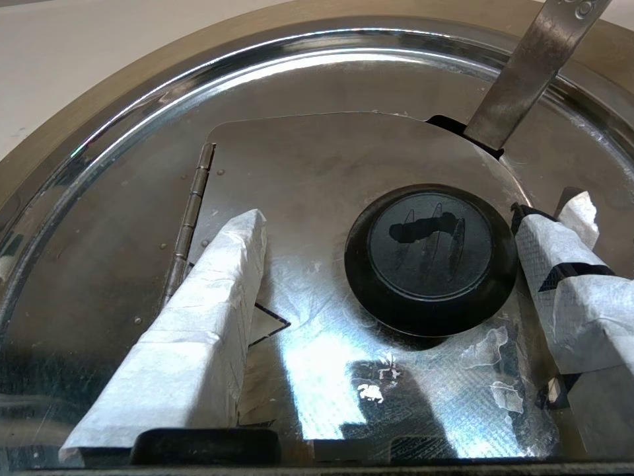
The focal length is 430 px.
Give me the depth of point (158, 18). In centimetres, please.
Somewhere near 23.6 cm.
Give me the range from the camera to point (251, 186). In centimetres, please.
About 14.7 cm.
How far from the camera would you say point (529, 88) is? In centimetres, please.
About 13.1 cm.
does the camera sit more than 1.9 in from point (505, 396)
Yes
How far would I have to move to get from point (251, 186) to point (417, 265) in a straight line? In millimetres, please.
It's about 69 mm.
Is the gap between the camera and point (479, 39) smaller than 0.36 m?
Yes
